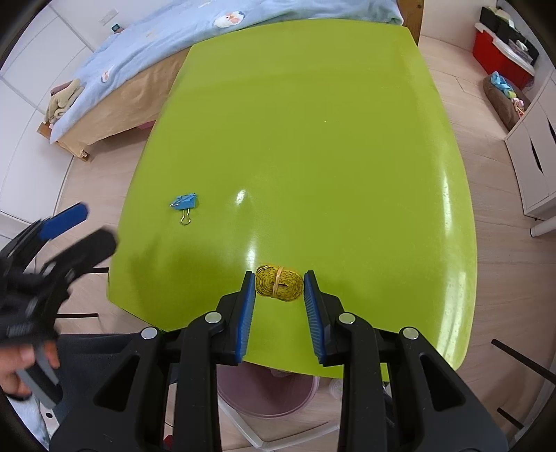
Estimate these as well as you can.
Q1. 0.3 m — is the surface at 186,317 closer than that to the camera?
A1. yes

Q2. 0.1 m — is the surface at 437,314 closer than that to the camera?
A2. no

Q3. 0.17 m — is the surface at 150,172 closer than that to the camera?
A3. no

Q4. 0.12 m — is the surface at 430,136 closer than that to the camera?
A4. no

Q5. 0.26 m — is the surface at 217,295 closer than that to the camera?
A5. yes

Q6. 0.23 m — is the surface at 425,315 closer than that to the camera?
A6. yes

